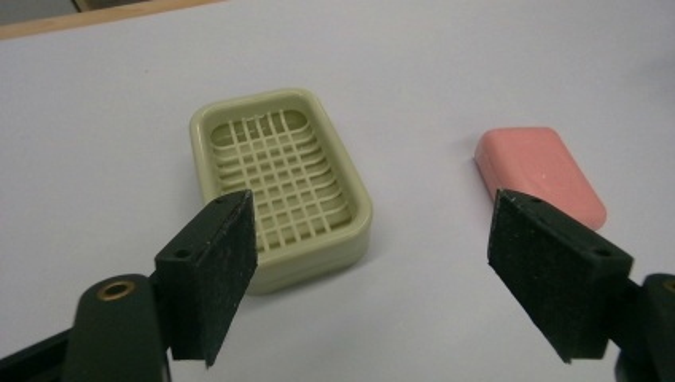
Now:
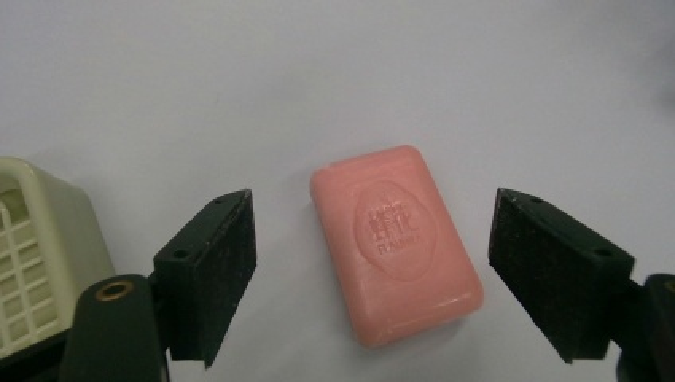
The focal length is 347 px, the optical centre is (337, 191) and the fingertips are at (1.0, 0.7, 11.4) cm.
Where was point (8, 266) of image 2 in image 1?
[293, 159]
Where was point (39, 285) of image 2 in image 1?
[327, 186]
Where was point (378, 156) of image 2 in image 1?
[530, 130]
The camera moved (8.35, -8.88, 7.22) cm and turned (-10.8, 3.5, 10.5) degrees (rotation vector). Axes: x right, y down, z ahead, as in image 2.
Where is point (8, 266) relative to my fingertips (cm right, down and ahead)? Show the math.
Same point in image 1: (293, 159)
Lens distortion: small
Without the rotation = (293, 159) rotated by (10.8, -3.5, -10.5) degrees = (258, 102)
Parallax in x = 258 - 8 = 250 px
Pixels from centre = 258 - 337 = -79 px
Depth = (focal length × move right - pixels from centre × move ahead) / parallax = (347 × 8.35 - (-79) × 7.22) / 250 = (2897.45 - (-570.38)) / 250 = 3467.83 / 250 = 13.9 cm
Right of the camera = (x - centre x) × depth / focal length = (8 - 337) × 13.9 / 347 = -13.2 cm
Down from the camera = (y - centre y) × depth / focal length = (266 - 191) × 13.9 / 347 = 3.0 cm
From the fingertips = (right, down, depth) - fingertips = (-13.2, 3.0, 13.9) - (1.0, 0.7, 11.4) = (-14.2, 2.3, 2.5) cm
Between the fingers? no
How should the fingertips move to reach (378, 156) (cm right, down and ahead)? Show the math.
Same point in image 1: (530, 130)
Lens distortion: small
Without the rotation = (530, 130) rotated by (10.8, -3.5, -10.5) degrees = (493, 29)
Parallax in y = 29 - 156 = -127 px
Pixels from centre = 29 - 191 = -162 px
Depth = (focal length × move down - pixels from centre × move ahead) / parallax = (347 × (-8.88) - (-162) × 7.22) / (-127) = (-3081.36 - (-1169.64)) / (-127) = -1911.72 / (-127) = 15.1 cm
Right of the camera = (x - centre x) × depth / focal length = (378 - 337) × 15.1 / 347 = 1.8 cm
Down from the camera = (y - centre y) × depth / focal length = (156 - 191) × 15.1 / 347 = -1.5 cm
From the fingertips = (right, down, depth) - fingertips = (1.8, -1.5, 15.1) - (1.0, 0.7, 11.4) = (0.8, -2.2, 3.7) cm
Between the fingers? no
